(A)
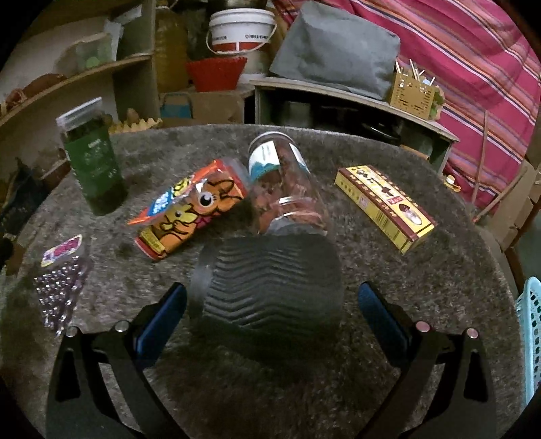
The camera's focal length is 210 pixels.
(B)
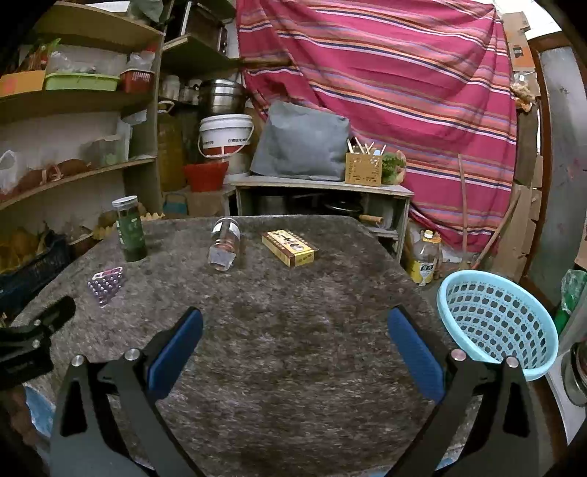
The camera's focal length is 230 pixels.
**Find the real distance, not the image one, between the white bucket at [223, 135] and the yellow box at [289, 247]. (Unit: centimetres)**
Approx. 90.8 centimeters

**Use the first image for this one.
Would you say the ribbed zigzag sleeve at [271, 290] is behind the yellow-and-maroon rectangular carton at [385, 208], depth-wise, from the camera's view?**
No

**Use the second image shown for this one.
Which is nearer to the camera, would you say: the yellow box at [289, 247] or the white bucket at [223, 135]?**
The yellow box

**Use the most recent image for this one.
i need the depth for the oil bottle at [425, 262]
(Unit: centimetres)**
Approx. 106.9 centimeters

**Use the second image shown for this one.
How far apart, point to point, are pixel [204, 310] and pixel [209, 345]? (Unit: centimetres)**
Approx. 6.6 centimeters

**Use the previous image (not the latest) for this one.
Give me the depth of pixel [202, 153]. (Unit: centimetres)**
Approx. 28.0 centimeters

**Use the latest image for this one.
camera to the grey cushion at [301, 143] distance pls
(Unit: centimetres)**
Approx. 92.9 centimeters

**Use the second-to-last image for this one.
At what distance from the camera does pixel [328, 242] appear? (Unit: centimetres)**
Approx. 12.2 centimeters

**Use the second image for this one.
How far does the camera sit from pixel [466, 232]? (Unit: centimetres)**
Approx. 115.5 centimeters

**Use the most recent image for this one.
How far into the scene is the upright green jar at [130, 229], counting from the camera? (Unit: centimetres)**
Approx. 36.8 centimeters

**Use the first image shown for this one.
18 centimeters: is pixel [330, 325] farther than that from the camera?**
No

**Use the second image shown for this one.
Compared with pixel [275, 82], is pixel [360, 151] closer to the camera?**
Yes

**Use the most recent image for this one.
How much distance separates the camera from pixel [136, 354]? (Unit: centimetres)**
Approx. 6.1 centimeters

